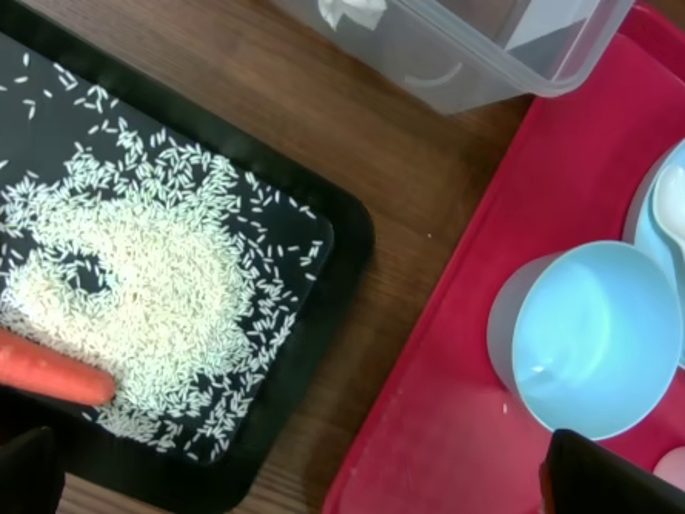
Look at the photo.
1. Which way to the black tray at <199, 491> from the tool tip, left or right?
left
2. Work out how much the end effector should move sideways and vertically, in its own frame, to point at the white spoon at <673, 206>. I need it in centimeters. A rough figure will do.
right 25, then down 3
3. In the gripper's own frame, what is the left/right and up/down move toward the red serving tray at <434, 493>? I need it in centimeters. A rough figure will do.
right 8, then down 20
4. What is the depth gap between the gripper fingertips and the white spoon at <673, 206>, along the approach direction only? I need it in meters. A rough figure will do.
0.25
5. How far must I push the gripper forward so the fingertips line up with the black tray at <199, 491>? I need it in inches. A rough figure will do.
5
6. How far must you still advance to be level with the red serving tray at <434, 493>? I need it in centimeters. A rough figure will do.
16
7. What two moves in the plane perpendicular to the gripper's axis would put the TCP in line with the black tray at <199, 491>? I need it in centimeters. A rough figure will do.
left 6, then down 16
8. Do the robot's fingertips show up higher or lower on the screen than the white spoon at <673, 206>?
lower
